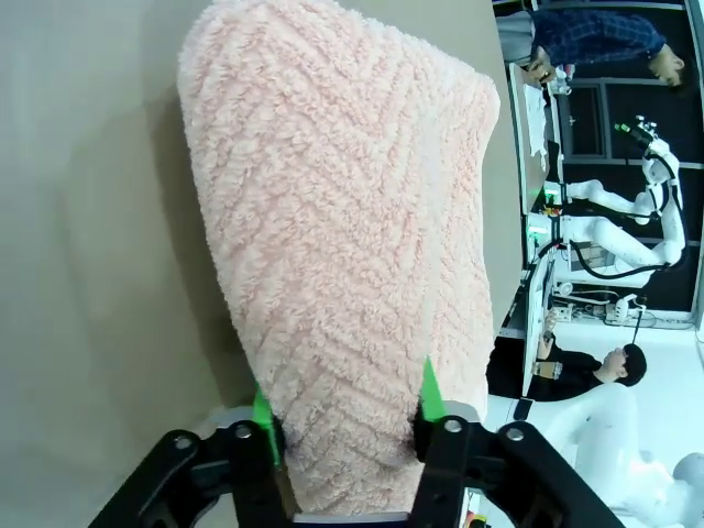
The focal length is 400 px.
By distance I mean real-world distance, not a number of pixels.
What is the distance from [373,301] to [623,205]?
93.82 inches

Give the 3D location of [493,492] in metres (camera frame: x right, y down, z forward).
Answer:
(0.042, 0.066, 0.101)

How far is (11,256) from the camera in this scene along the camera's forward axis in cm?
7.8

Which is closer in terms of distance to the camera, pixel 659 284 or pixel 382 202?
pixel 382 202

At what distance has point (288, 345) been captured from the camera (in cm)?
10.7

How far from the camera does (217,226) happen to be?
10.0 centimetres

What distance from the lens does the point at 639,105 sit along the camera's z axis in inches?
117.22

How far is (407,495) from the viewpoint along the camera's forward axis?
0.409ft

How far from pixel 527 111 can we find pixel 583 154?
2.794 meters

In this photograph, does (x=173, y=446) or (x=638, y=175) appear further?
(x=638, y=175)

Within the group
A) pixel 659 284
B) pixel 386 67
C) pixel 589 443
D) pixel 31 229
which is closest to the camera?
pixel 31 229

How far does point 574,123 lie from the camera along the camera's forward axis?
11.362 feet

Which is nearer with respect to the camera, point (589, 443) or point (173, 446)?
point (173, 446)

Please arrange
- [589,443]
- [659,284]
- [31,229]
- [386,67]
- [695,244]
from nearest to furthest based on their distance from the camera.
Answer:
[31,229] → [386,67] → [589,443] → [695,244] → [659,284]

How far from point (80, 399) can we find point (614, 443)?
67.5 centimetres

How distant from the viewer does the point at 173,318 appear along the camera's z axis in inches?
4.92

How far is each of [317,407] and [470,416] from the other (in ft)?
0.158

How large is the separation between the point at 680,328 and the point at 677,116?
2254 millimetres

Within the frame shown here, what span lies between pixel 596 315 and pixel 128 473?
15.031ft

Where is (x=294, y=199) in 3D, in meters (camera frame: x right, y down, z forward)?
(-0.014, -0.018, 0.098)

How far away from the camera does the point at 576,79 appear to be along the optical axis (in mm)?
3261

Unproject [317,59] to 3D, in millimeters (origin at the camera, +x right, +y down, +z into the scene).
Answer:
(-9, -53, 92)

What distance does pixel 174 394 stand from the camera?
125mm
